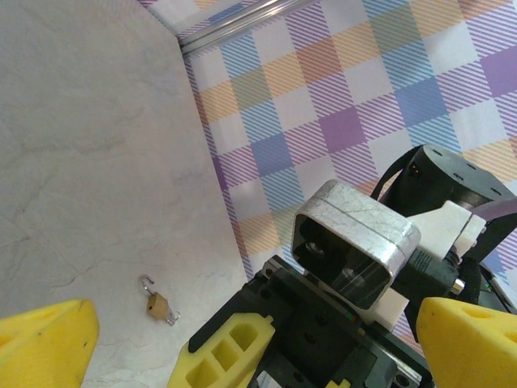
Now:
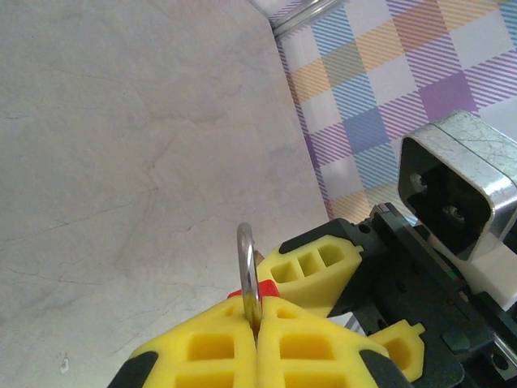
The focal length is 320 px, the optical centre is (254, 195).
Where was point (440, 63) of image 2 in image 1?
[336, 97]
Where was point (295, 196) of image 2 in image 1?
[202, 223]
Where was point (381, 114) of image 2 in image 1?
[285, 140]
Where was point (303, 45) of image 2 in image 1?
[212, 66]
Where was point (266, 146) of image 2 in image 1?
[170, 173]
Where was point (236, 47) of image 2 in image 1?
[138, 65]
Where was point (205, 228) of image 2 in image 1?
[93, 276]
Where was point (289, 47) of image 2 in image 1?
[198, 66]
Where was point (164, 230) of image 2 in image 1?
[35, 289]
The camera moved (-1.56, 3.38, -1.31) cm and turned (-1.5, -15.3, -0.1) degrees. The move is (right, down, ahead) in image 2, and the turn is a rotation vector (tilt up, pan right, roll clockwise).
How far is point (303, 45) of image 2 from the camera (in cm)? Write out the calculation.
Same point in image 1: (212, 66)
Lens distortion: small
Corrected for the turn = (212, 66) rotated by (1.5, 15.3, 0.1) degrees = (298, 56)
Shift in y = 56 − 45 = 11 px
Pixels from centre = 56 − 195 = -139 px
Depth = (focal length × move down − pixels from centre × move ahead) ÷ shift = (320 × 3.38 − (-139) × (-1.31)) ÷ 11 = (1081.6 − 182.09) ÷ 11 = 899.51 ÷ 11 = 81.8 cm
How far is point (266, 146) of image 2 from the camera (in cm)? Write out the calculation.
Same point in image 1: (170, 173)
Lens distortion: small
Corrected for the turn = (170, 173) rotated by (1.5, 15.3, 0.1) degrees = (257, 165)
Shift in y = 165 − 146 = 19 px
Pixels from centre = 165 − 195 = -30 px
Depth = (focal length × move down − pixels from centre × move ahead) ÷ shift = (320 × 3.38 − (-30) × (-1.31)) ÷ 19 = (1081.6 − 39.3) ÷ 19 = 1042.3 ÷ 19 = 54.9 cm
